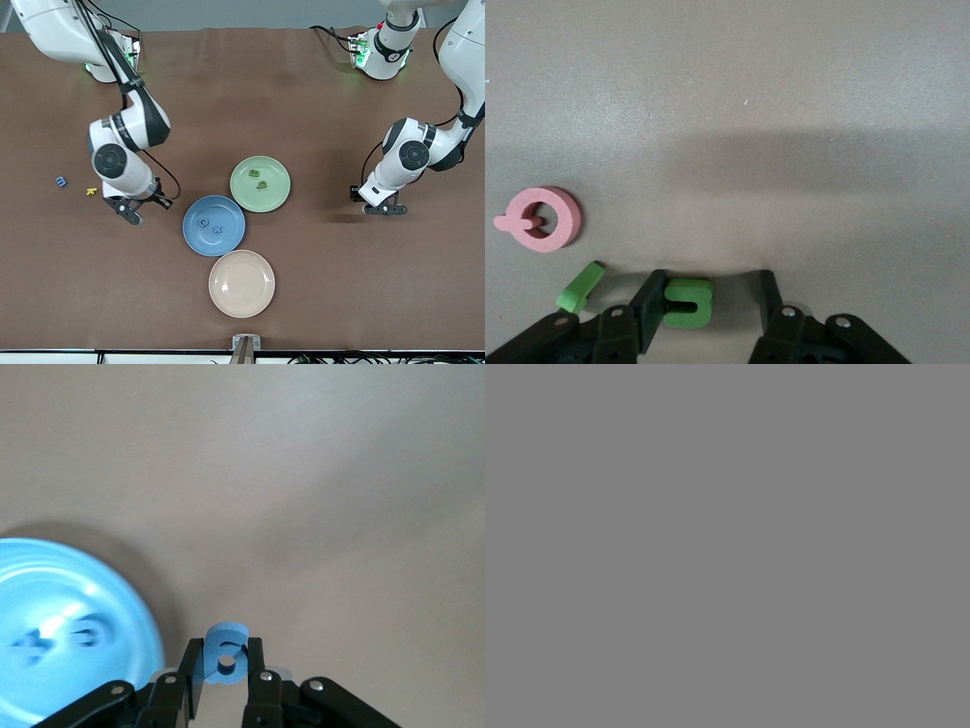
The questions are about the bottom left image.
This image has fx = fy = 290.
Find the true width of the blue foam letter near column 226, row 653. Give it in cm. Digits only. 2.2
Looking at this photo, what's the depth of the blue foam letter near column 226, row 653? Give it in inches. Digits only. 5.7
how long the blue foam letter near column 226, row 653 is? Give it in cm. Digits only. 3.1
